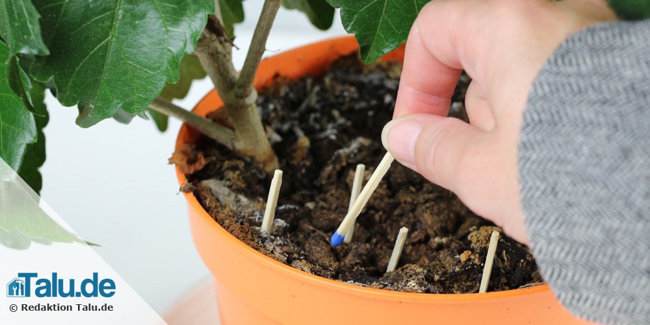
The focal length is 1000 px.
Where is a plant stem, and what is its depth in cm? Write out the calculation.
Pixel: (227, 88)
Endpoints: (213, 15), (268, 173)
Size in pixels = sqrt((268 - 213)^2 + (173 - 15)^2) = 167 px
Real size: about 6.8 cm
Depth = focal length * real size / size in pixels = 1000 * 6.8 / 167 = 40.7 cm
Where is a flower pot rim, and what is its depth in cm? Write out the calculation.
Pixel: (323, 280)
Endpoints: (175, 147), (546, 290)
Size in pixels = sqrt((546 - 175)^2 + (290 - 147)^2) = 398 px
Real size: about 13.0 cm
Depth = focal length * real size / size in pixels = 1000 * 13.0 / 398 = 32.7 cm
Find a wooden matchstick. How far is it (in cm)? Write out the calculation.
Pixel: (362, 199)
Endpoints: (333, 244), (391, 155)
Size in pixels = sqrt((391 - 333)^2 + (244 - 155)^2) = 106 px
Real size: about 3.7 cm
Depth = focal length * real size / size in pixels = 1000 * 3.7 / 106 = 34.9 cm
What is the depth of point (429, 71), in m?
0.328
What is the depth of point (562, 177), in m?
0.266
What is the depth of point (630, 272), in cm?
26.6
